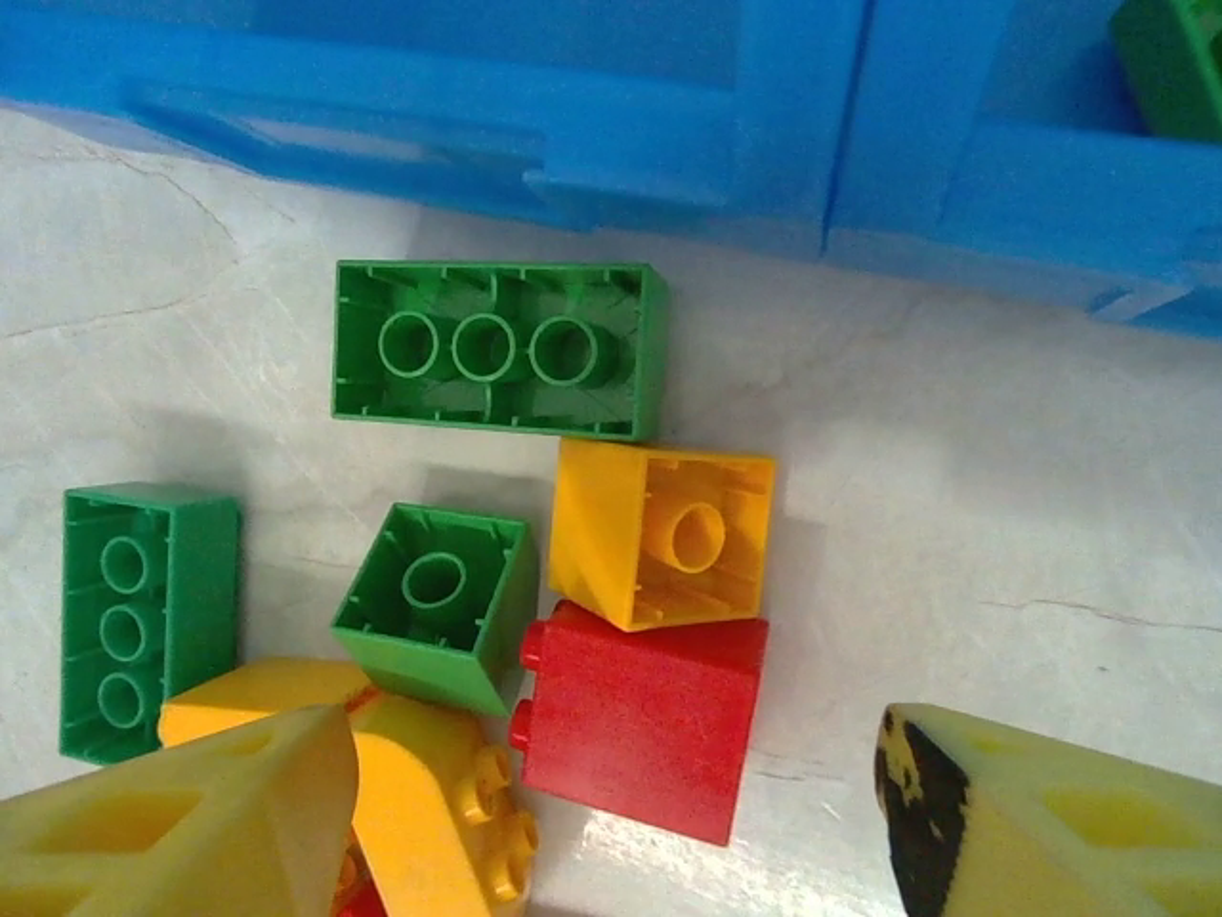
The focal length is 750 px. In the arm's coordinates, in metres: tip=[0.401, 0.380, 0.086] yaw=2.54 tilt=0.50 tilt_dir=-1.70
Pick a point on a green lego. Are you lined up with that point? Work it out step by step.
Green lego: at (1165, 58)
Spot straight below the gripper: (664, 664)
Offset right in the picture ≈ 0.077 m
Offset up in the picture ≈ 0.096 m
Picture right, in the arm's axes = (cos(yaw), sin(yaw)) = (cos(2.54), sin(2.54)) = (-0.824, 0.566)
Picture up, in the arm's axes = (-sin(yaw), cos(yaw)) = (-0.566, -0.824)
Move = offset right × picture right + offset up × picture up = 0.077 × (-0.824, 0.566) + 0.096 × (-0.566, -0.824) = (-0.118, -0.036) m
Target = tip + move = (0.401, 0.380) + (-0.118, -0.036) = (0.283, 0.344) m
Distance to move = √((-0.118)² + (-0.036)²) = 0.123 m
Lined up (within 0.02 m)? 0.123 ≥ 0.02, so no
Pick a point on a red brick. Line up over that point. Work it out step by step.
Red brick: at (640, 717)
Spot straight below the gripper: (664, 664)
Offset right in the picture ≈ -0.004 m
Offset up in the picture ≈ -0.010 m
Picture right, in the arm's axes = (cos(yaw), sin(yaw)) = (cos(2.54), sin(2.54)) = (-0.824, 0.566)
Picture up, in the arm's axes = (-sin(yaw), cos(yaw)) = (-0.566, -0.824)
Move = offset right × picture right + offset up × picture up = -0.004 × (-0.824, 0.566) + (-0.010) × (-0.566, -0.824) = (0.009, 0.006) m
Target = tip + move = (0.401, 0.380) + (0.009, 0.006) = (0.410, 0.386) m
Distance to move = √(0.009² + 0.006²) = 0.011 m
Lined up to begin with (within 0.02 m)? 0.011 < 0.02, so yes
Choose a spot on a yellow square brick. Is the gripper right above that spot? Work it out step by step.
Yellow square brick: at (667, 537)
Spot straight below the gripper: (664, 664)
Offset right in the picture ≈ -0.001 m
Offset up in the picture ≈ 0.020 m
Picture right, in the arm's axes = (cos(yaw), sin(yaw)) = (cos(2.54), sin(2.54)) = (-0.824, 0.566)
Picture up, in the arm's axes = (-sin(yaw), cos(yaw)) = (-0.566, -0.824)
Move = offset right × picture right + offset up × picture up = -0.001 × (-0.824, 0.566) + 0.020 × (-0.566, -0.824) = (-0.010, -0.017) m
Target = tip + move = (0.401, 0.380) + (-0.010, -0.017) = (0.391, 0.363) m
Distance to move = √((-0.010)² + (-0.017)²) = 0.01972 m
Lined up (within 0.02 m)? 0.01972 < 0.02, so yes
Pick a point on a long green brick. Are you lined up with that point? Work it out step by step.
Long green brick: at (501, 348)
Spot straight below the gripper: (664, 664)
Offset right in the picture ≈ -0.035 m
Offset up in the picture ≈ 0.056 m
Picture right, in the arm's axes = (cos(yaw), sin(yaw)) = (cos(2.54), sin(2.54)) = (-0.824, 0.566)
Picture up, in the arm's axes = (-sin(yaw), cos(yaw)) = (-0.566, -0.824)
Move = offset right × picture right + offset up × picture up = -0.035 × (-0.824, 0.566) + 0.056 × (-0.566, -0.824) = (-0.003, -0.066) m
Target = tip + move = (0.401, 0.380) + (-0.003, -0.066) = (0.398, 0.314) m
Distance to move = √((-0.003)² + (-0.066)²) = 0.066 m
Lined up (within 0.02 m)? 0.066 ≥ 0.02, so no
